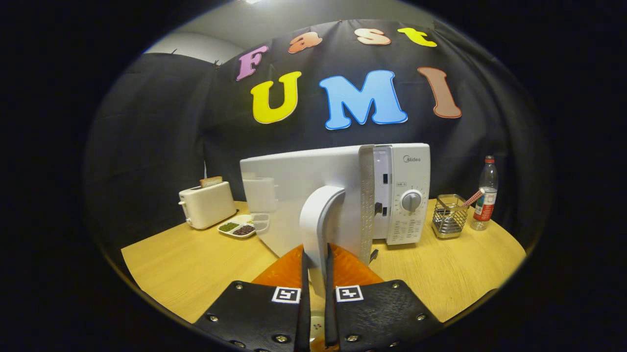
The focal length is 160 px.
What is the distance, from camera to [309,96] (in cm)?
60.0

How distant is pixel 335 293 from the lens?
6.4 cm

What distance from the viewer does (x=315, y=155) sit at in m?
0.135

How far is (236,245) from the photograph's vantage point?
35.1cm

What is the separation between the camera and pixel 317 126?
0.619 metres

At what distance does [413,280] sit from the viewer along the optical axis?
18.0cm

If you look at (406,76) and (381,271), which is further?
(406,76)

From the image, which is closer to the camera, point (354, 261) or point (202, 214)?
point (354, 261)

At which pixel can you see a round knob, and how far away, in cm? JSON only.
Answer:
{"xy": [411, 200], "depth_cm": 25.4}

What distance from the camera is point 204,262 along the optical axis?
0.261 m

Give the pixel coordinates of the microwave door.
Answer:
(299, 205)

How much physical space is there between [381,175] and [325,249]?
21.7cm

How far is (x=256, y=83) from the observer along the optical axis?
2.215ft

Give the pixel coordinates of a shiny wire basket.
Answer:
(448, 216)

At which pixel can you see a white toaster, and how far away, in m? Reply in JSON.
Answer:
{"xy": [208, 204], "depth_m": 0.469}

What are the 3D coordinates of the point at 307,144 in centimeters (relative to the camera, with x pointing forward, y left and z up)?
(65.1, 4.5, 18.1)

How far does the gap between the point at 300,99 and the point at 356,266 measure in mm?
720

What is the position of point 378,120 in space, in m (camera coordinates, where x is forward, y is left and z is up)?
(0.528, -0.225, 0.267)

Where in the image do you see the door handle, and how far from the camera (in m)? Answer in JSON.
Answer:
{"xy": [318, 225], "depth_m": 0.106}

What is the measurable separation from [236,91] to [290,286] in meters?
1.060

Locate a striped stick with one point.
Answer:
(473, 197)

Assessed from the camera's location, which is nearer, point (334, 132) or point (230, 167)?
point (334, 132)

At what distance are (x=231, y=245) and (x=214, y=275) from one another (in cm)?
13.5
